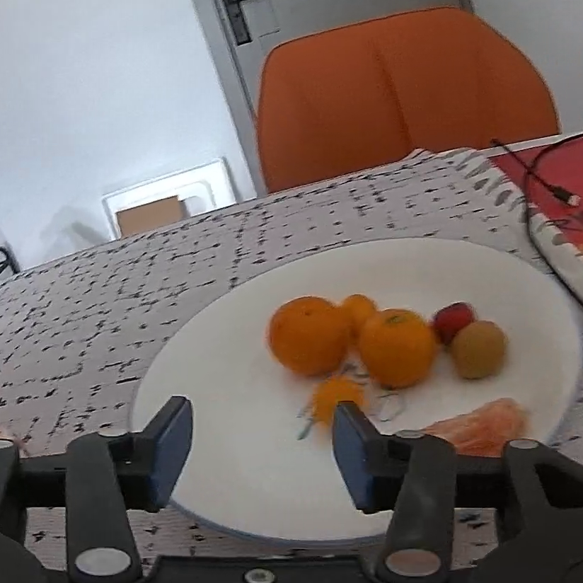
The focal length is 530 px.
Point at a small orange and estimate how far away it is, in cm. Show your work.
Pixel: (395, 342)
Edge pixels: (381, 311), (415, 384)
Apparent size = sqrt((415 - 381)^2 + (384 - 311)^2) = 81 px
True size: about 3.8 cm
Depth = focal length * true size / apparent size = 530 * 3.8 / 81 = 24.9 cm
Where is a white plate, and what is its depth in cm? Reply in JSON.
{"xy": [254, 479], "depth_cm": 21.8}
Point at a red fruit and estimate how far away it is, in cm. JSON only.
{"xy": [455, 316], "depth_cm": 24.2}
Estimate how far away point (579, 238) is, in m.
0.321
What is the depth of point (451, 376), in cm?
23.6
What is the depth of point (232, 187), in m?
1.791
